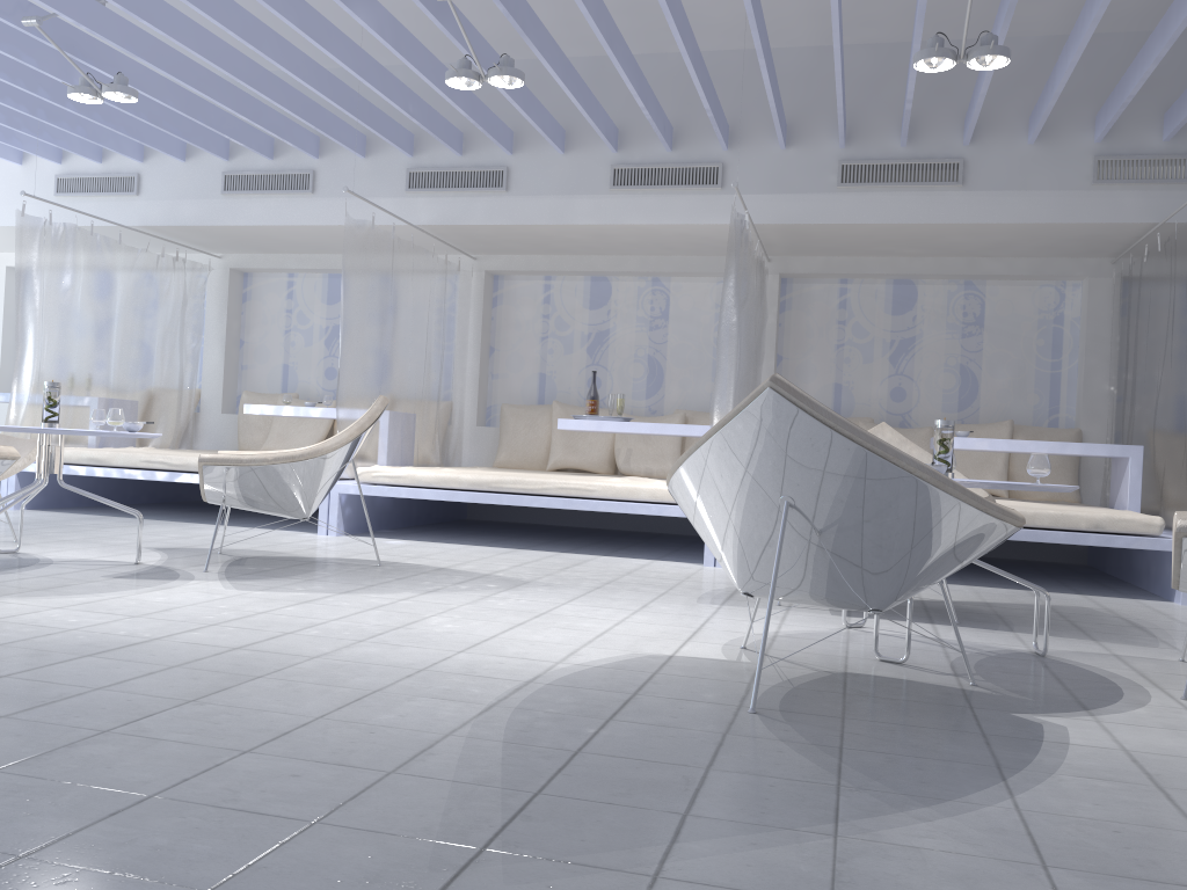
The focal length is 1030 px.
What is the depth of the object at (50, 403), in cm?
411.9
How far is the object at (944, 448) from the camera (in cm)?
327.6
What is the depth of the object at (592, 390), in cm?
651.4
